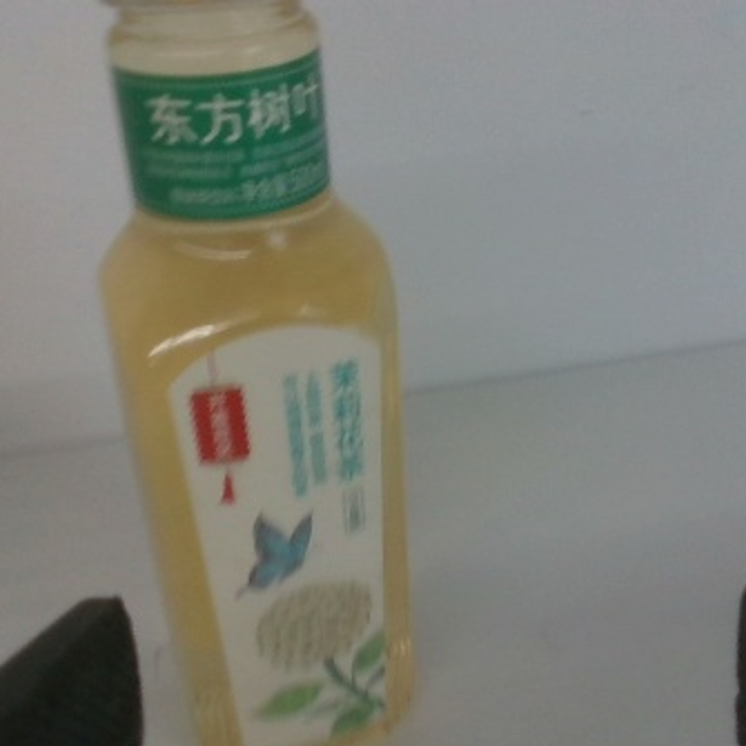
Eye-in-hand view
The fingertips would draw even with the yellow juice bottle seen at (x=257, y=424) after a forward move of 9.0 centimeters.
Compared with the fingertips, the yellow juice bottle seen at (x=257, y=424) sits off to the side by 3.6 centimeters to the left.
